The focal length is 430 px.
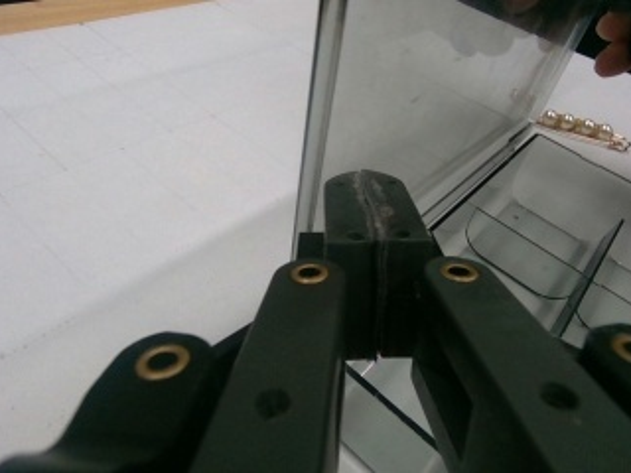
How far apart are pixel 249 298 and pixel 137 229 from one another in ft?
0.210

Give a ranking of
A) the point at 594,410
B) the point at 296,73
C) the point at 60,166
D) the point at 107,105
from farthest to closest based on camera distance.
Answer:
the point at 296,73
the point at 107,105
the point at 60,166
the point at 594,410

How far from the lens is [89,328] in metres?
0.164

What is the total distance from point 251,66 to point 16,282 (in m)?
0.223

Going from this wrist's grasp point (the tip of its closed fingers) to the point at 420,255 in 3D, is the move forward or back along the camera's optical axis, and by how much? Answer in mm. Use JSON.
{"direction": "back", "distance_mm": 22}

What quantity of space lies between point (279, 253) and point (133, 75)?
180 millimetres

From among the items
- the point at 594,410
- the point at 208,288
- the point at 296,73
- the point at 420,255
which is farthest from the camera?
the point at 296,73

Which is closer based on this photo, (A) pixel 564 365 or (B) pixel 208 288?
(A) pixel 564 365

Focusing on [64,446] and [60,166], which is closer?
[64,446]

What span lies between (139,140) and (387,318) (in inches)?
8.19

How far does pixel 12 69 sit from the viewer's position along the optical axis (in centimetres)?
27.6

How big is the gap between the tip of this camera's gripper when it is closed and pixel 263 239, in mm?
105

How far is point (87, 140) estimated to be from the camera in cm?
23.9

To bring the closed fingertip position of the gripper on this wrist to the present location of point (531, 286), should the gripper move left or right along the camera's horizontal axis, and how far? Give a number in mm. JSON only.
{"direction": "right", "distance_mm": 97}

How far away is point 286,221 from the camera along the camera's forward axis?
0.714 feet

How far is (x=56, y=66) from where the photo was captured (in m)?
0.287

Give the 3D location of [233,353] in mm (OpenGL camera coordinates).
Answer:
(-13, -19, -71)

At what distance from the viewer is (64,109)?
25.6cm

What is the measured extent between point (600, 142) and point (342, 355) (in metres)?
0.347

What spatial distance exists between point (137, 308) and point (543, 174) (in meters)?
0.240

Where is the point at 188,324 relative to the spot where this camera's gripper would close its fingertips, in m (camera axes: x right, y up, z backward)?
(-0.060, -0.039, -0.063)

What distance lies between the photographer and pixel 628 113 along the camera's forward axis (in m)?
0.358

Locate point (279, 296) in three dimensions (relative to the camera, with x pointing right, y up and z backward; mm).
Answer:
(-6, -10, -72)

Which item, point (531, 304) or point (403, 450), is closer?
point (403, 450)

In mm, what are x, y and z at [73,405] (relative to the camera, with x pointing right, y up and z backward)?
(-80, -56, -145)

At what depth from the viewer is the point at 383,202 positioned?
10.1 cm

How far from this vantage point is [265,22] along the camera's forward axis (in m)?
0.385
